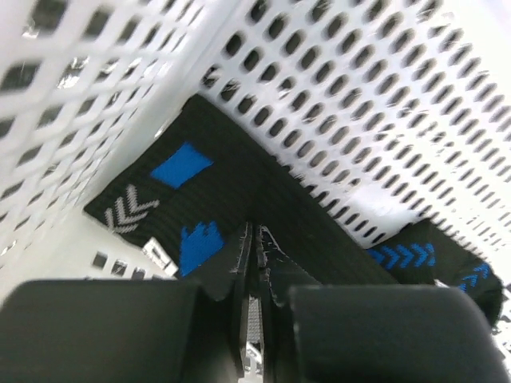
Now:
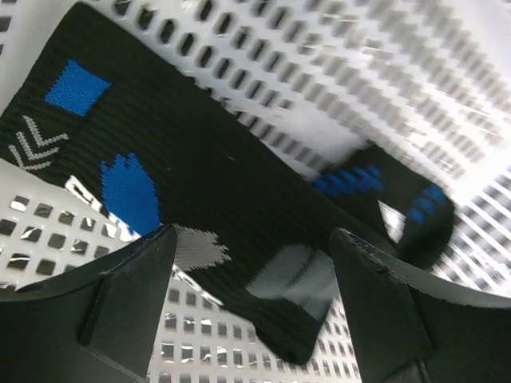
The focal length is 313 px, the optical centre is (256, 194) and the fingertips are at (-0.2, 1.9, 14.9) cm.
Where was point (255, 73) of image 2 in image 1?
[333, 156]
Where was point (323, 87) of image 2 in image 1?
[390, 169]
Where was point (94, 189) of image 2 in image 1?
[172, 253]
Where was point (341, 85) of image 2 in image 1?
[405, 168]
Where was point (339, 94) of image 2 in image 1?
[403, 176]
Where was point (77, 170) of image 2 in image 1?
[158, 234]
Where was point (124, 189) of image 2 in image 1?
[199, 256]
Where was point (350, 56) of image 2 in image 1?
[415, 143]
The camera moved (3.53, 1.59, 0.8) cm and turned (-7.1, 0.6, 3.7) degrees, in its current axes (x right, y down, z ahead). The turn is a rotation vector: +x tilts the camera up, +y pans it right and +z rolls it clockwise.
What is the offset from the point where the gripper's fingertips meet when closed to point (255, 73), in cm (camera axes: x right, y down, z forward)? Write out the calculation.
Same point in image 1: (333, 156)
Lens distortion: small
Without the rotation = (333, 156) rotated by (7.1, -0.6, -3.7) degrees = (327, 111)
Shift in x = 327 − 255 = 72 px
Pixels from centre = 327 − 256 = 71 px
Depth = (focal length × move right − pixels from centre × move ahead) ÷ shift = (313 × 3.53 − 71 × 0.8) ÷ 72 = (1104.89 − 56.8) ÷ 72 = 1048.09 ÷ 72 = 14.6 cm
Right of the camera = (x − centre x) × depth ÷ focal length = (255 − 256) × 14.6 ÷ 313 = 0.0 cm
Down from the camera = (y − centre y) × depth ÷ focal length = (73 − 194) × 14.6 ÷ 313 = -5.6 cm
From the fingertips = (right, down, depth) − fingertips = (0.0, -5.6, 14.6) − (-0.2, 1.9, 14.9) = (0.2, -7.5, -0.3) cm
Between the fingers? no
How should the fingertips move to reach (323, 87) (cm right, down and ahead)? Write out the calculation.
Same point in image 1: (390, 169)
Lens distortion: small
Without the rotation = (390, 169) rotated by (7.1, -0.6, -3.7) degrees = (386, 121)
Shift in x = 386 − 323 = 63 px
Pixels from centre = 386 − 256 = 130 px
Depth = (focal length × move right − pixels from centre × move ahead) ÷ shift = (313 × 3.53 − 130 × 0.8) ÷ 63 = (1104.89 − 104) ÷ 63 = 1000.89 ÷ 63 = 15.9 cm
Right of the camera = (x − centre x) × depth ÷ focal length = (323 − 256) × 15.9 ÷ 313 = 3.4 cm
Down from the camera = (y − centre y) × depth ÷ focal length = (87 − 194) × 15.9 ÷ 313 = -5.4 cm
From the fingertips = (right, down, depth) − fingertips = (3.4, -5.4, 15.9) − (-0.2, 1.9, 14.9) = (3.6, -7.3, 1.0) cm
Between the fingers? no
